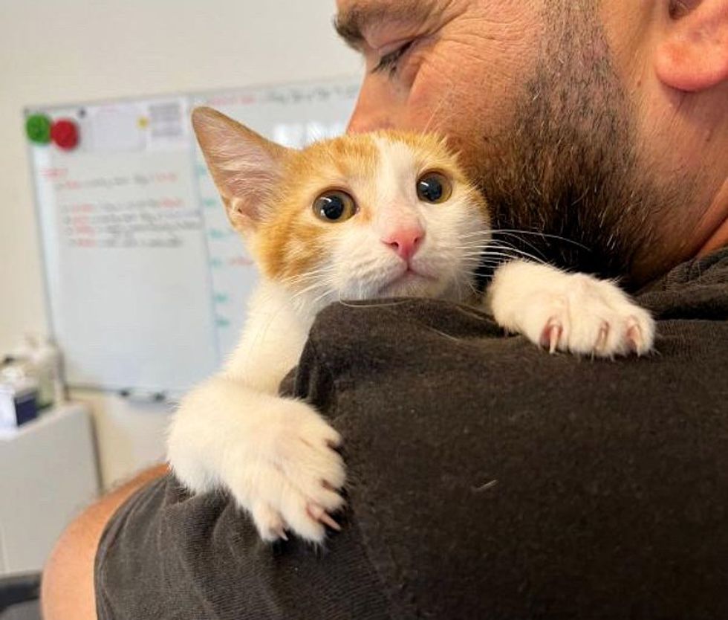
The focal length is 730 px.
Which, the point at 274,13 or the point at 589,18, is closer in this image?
the point at 589,18

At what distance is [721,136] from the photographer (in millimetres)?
959

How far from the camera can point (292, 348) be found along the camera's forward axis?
93 cm

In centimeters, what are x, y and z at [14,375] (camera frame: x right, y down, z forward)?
(-118, 22, 246)

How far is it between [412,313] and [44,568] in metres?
0.98

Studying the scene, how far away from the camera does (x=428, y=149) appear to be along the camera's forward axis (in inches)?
38.6

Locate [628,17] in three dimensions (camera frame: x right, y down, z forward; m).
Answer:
(0.35, -0.39, 0.97)

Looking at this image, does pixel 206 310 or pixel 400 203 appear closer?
pixel 400 203

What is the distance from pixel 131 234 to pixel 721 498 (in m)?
2.29

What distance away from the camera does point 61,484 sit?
2.53 meters

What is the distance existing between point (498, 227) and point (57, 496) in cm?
206

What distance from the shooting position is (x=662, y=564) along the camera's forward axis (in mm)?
510

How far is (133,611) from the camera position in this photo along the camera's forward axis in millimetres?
742

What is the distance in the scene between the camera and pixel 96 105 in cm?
246

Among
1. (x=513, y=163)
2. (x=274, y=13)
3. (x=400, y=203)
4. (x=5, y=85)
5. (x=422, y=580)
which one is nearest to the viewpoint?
(x=422, y=580)

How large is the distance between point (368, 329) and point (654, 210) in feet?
1.85

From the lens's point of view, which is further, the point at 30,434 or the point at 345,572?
the point at 30,434

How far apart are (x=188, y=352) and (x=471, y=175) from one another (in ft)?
5.38

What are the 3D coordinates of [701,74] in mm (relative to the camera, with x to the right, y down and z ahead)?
(424, -295, 915)

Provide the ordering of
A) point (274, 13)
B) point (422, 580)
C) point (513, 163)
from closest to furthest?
1. point (422, 580)
2. point (513, 163)
3. point (274, 13)

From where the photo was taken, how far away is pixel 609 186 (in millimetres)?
985

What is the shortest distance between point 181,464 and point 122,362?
77.3 inches

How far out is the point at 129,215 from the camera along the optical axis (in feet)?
8.20
